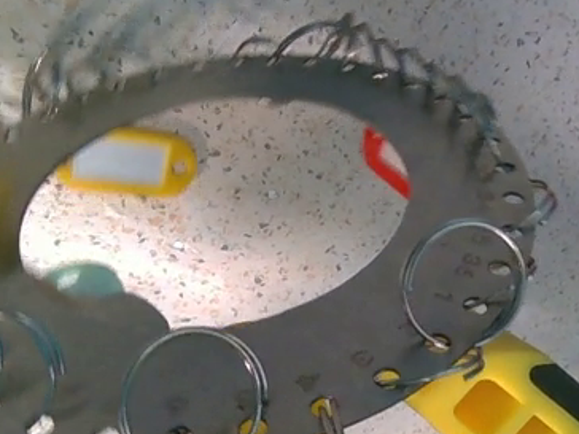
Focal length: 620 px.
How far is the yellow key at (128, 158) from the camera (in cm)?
21.9
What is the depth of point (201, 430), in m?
0.112
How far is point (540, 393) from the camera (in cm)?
12.9
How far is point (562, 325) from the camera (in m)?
0.399
